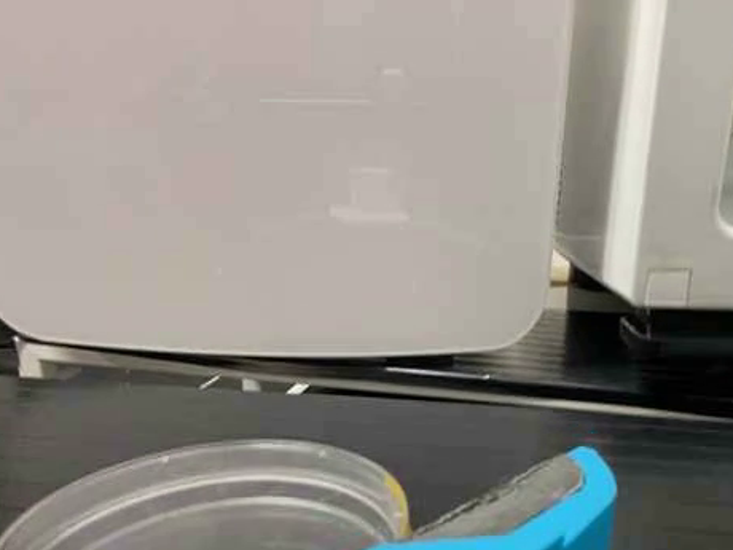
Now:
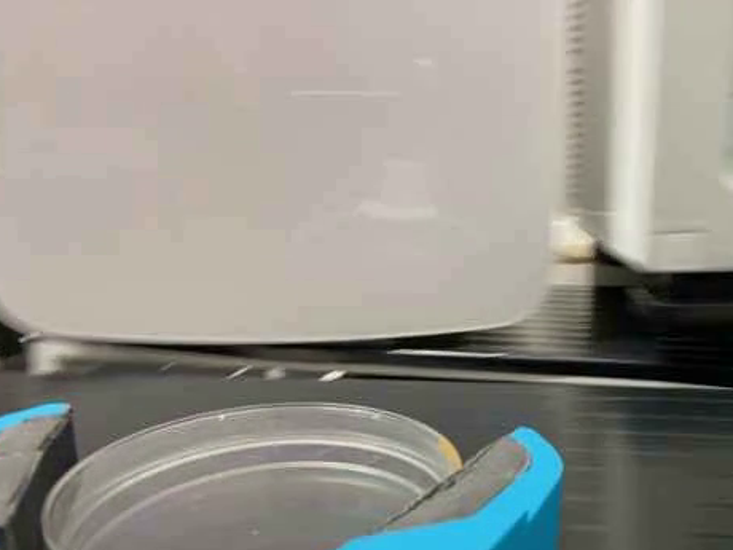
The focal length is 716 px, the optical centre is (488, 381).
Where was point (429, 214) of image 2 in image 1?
[426, 238]
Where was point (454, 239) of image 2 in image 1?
[450, 264]
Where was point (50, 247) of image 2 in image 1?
[41, 250]
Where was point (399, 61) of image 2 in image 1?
[406, 90]
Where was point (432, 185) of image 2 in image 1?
[431, 211]
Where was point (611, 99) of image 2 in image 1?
[606, 139]
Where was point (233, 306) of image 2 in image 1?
[225, 318]
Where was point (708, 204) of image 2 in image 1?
[695, 245]
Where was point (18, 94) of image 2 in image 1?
[19, 97]
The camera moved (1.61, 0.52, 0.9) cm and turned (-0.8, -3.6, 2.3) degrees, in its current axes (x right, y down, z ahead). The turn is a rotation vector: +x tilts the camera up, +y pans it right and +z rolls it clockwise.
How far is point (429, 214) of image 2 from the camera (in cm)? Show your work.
In image 1: (426, 238)
Lens distortion: small
Without the rotation = (426, 238) rotated by (0.8, 3.6, -2.3) degrees = (465, 230)
Parallax in x = 465 - 429 = 36 px
Pixels from centre = 465 - 488 = -23 px
Depth = (focal length × move right - pixels from centre × move ahead) / parallax = (716 × 1.61 - (-23) × 0.9) / 36 = (1152.76 - (-20.7)) / 36 = 1173.46 / 36 = 32.6 cm
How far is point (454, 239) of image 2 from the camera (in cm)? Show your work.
In image 1: (450, 264)
Lens distortion: small
Without the rotation = (450, 264) rotated by (0.8, 3.6, -2.3) degrees = (490, 255)
Parallax in x = 490 - 454 = 36 px
Pixels from centre = 490 - 488 = 2 px
Depth = (focal length × move right - pixels from centre × move ahead) / parallax = (716 × 1.61 - 2 × 0.9) / 36 = (1152.76 - 1.8) / 36 = 1150.96 / 36 = 32.0 cm
